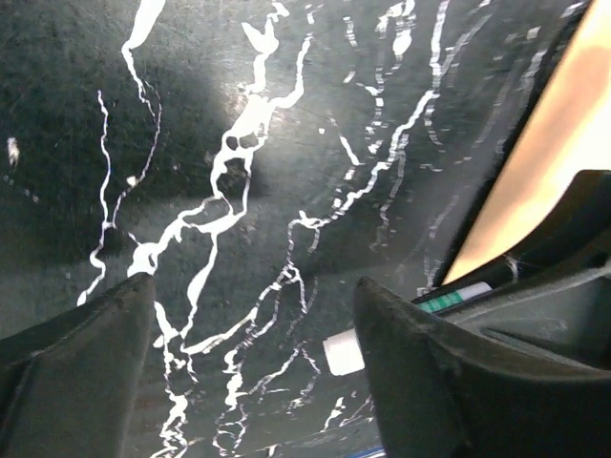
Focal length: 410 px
**Question:** For the spot at (533, 82) and the spot at (157, 128), whose distance to the camera is larger?
**Answer:** The spot at (533, 82).

**Question:** does the camera sit more than 4.2 in from the spot at (80, 239)
Return a boolean.
**Answer:** True

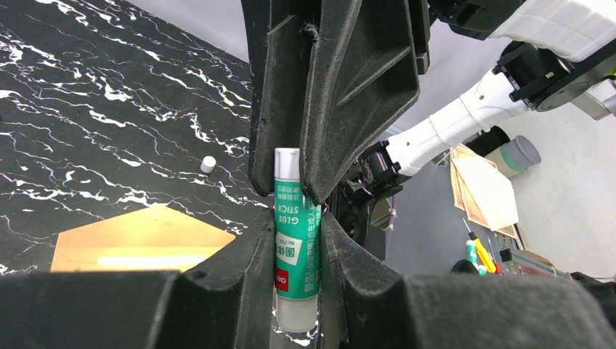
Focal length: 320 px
**Question:** For the spot at (357, 25) and the spot at (178, 105), whose distance to the camera is larger?
**Answer:** The spot at (178, 105).

**Question:** does the camera sit more than 14 in from the spot at (352, 231)
Return a boolean.
**Answer:** True

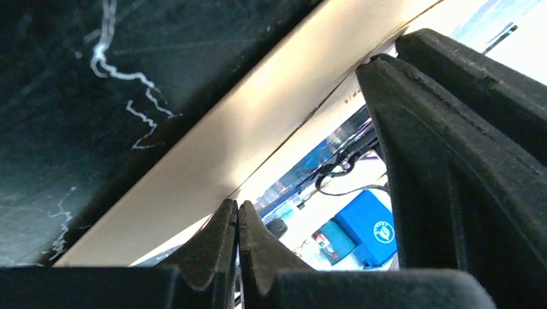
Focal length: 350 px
**Question:** does the camera sit more than 8 in from the spot at (356, 47)
Return a boolean.
**Answer:** False

